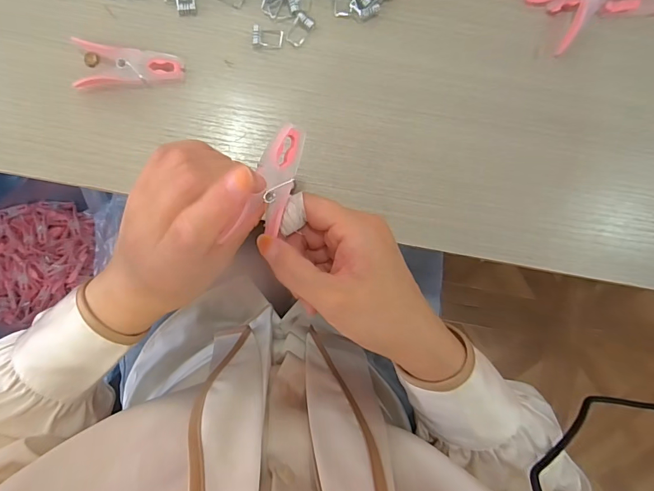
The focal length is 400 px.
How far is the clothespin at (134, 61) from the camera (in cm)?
29.6
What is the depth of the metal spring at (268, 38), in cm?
30.2
